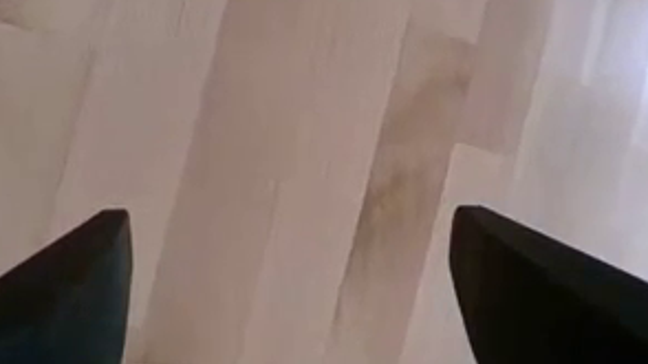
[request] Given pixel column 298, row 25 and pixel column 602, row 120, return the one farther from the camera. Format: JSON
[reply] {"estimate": "pixel column 602, row 120"}
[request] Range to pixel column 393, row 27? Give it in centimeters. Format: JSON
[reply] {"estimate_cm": 33.2}
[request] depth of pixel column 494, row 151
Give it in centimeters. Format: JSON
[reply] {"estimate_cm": 38.4}
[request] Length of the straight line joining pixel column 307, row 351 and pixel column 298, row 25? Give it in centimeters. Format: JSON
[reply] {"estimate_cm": 14.5}
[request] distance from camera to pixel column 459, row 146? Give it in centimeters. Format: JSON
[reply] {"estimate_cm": 36.8}
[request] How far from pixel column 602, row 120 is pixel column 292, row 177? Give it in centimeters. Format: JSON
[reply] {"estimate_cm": 21.3}
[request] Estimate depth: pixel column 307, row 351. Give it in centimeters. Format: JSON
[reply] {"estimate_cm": 33.1}
